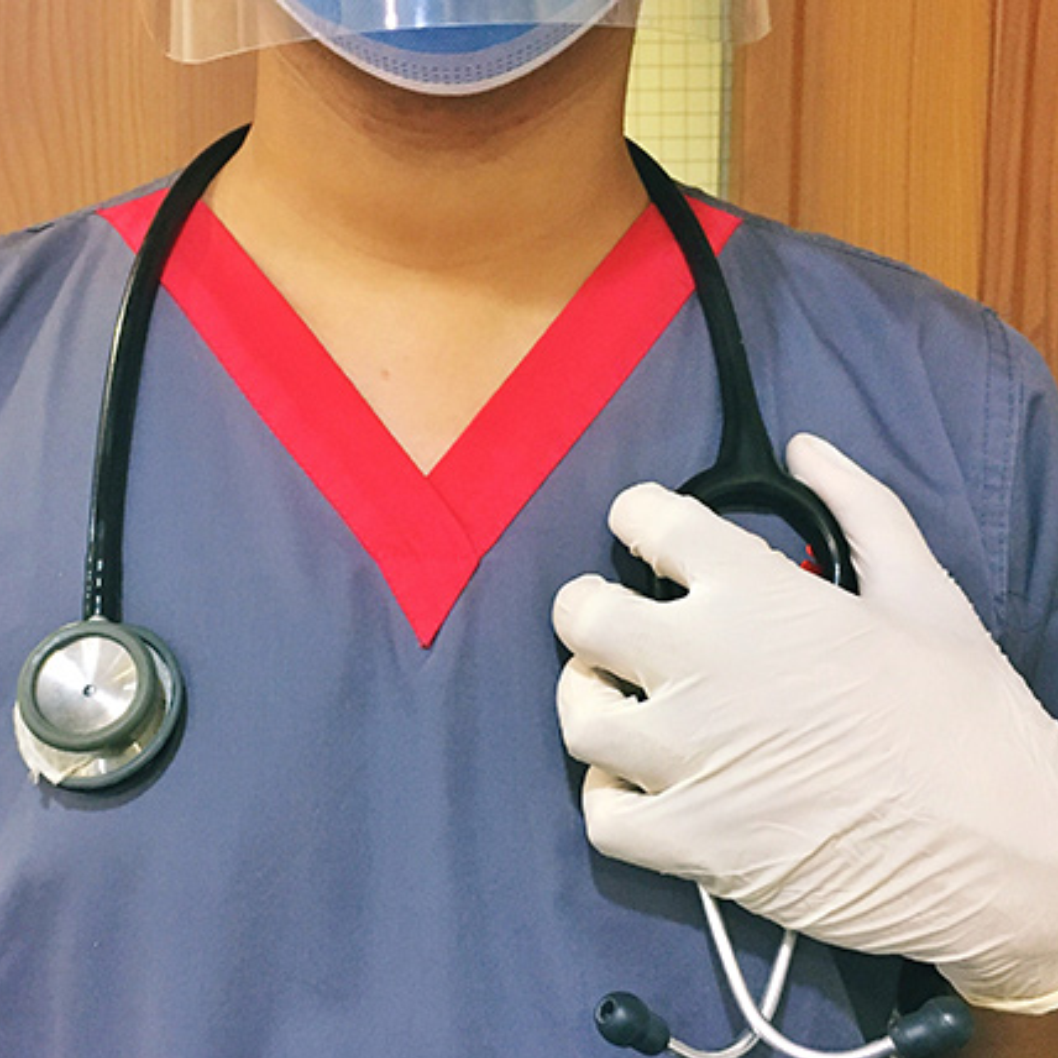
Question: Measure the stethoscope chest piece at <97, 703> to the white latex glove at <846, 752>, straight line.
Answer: 209 mm

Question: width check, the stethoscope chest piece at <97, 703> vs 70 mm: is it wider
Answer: no

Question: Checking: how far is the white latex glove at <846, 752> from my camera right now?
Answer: 596 mm

